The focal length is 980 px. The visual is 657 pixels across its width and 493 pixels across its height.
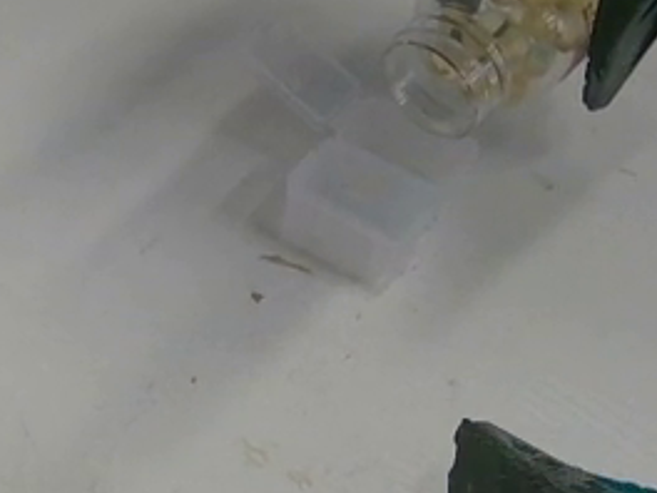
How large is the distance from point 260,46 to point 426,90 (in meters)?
0.089

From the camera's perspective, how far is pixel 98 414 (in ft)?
0.820

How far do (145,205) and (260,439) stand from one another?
0.293 feet

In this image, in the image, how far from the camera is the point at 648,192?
347 mm

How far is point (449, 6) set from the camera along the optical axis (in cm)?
29.7

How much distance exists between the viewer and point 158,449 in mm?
247

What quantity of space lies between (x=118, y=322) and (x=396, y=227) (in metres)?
0.086

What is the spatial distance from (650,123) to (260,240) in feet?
0.510

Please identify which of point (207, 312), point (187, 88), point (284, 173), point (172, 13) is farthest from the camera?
point (172, 13)

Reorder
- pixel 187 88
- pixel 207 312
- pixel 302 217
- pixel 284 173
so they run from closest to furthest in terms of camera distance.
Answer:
pixel 207 312
pixel 302 217
pixel 284 173
pixel 187 88

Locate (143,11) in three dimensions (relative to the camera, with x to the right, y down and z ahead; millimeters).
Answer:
(-70, -89, 370)

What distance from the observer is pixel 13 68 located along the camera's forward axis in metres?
0.337

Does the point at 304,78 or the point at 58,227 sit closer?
the point at 58,227

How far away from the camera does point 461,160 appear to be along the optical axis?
1.122 feet

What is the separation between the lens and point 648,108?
1.240 ft

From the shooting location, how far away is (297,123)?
341 millimetres

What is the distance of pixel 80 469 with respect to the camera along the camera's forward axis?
23.8cm

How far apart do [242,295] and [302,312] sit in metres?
0.018

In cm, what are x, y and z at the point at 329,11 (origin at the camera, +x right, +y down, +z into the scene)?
(-0.1, -9.0, 38.8)

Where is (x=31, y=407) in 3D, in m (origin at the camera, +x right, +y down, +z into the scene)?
(-0.078, 0.042, 0.247)

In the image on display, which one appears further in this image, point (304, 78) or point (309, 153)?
point (304, 78)

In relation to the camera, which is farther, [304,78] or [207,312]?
[304,78]

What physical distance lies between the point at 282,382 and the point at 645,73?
204mm
